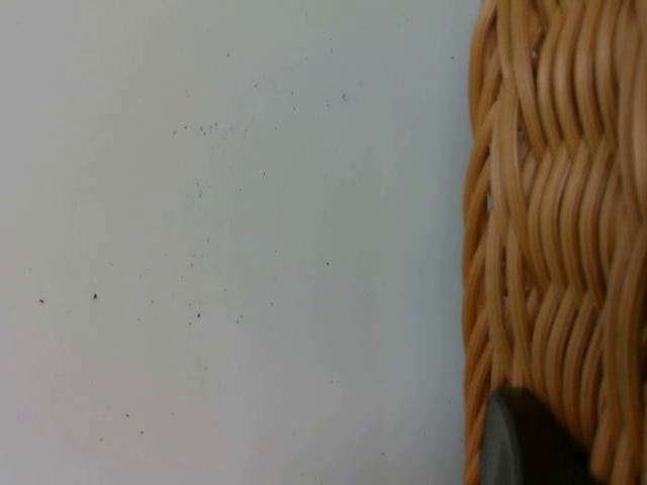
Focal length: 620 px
[request] the spot at (357, 411) further from lens than the spot at (117, 63)
Reply YES or NO.
[reply] YES.
[request] Looking at this photo, what's the depth of the spot at (57, 405)? Use centimetres. Tell me briefly.
[reply] I'd say 17.9 cm.
[request] From the camera, how far is the spot at (38, 28)? Use centimetres. Tell me briefly.
[reply] 17.3 cm.
[request] What depth would a depth sensor at the camera report for the spot at (235, 443)? Use centimetres. Tell me briefly.
[reply] It's about 21.0 cm away.
[request] Could you estimate how far the spot at (313, 288) is from the camera? Use centimetres. Tell me briefly.
[reply] Approximately 22.4 cm.
[request] Distance of the spot at (199, 322) from the lens? Use centimetres. Tell me briefly.
[reply] Around 20.2 cm.
[request] How far is the spot at (57, 405) away from the spot at (199, 322)? Use centimetres. Tell me briefly.
[reply] Close to 4.7 cm.
